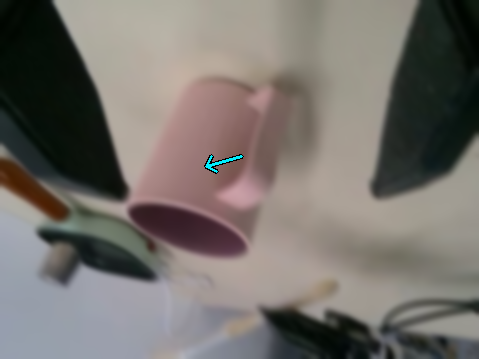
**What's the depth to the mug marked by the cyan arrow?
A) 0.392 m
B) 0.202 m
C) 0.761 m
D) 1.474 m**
B) 0.202 m

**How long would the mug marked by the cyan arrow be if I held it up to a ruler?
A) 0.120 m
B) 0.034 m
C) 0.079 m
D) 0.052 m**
A) 0.120 m

